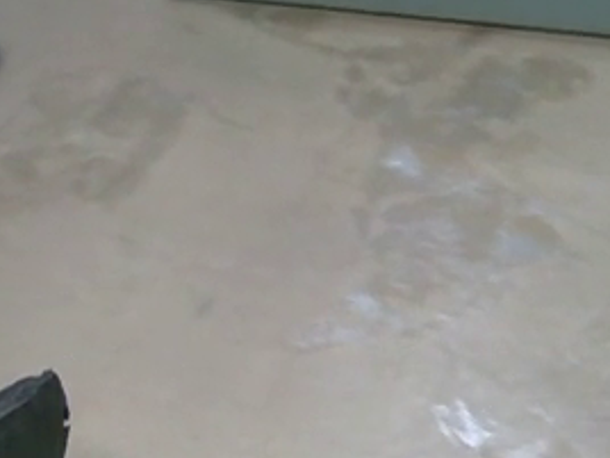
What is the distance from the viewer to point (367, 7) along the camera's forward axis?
0.498m

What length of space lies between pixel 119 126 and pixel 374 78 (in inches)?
6.08

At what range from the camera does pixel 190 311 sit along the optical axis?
44.6cm

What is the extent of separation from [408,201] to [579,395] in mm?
121

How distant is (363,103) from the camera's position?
1.552 feet

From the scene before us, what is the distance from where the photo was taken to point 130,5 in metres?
0.621

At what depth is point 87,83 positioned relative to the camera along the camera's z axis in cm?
59.1

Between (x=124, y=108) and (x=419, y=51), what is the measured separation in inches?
7.03

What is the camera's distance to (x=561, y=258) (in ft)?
1.226

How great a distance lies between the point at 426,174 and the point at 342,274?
58 mm

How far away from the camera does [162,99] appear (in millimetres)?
547

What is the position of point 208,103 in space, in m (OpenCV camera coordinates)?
(-0.050, -0.067, 0.527)

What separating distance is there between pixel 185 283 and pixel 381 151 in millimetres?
108

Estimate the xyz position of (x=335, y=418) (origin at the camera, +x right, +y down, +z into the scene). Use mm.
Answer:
(12, 71, 379)

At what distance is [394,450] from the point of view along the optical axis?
36.0cm

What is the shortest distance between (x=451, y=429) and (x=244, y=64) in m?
0.254

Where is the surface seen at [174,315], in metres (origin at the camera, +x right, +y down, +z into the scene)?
(-0.058, 0.038, 0.449)

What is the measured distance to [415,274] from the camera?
1.313ft
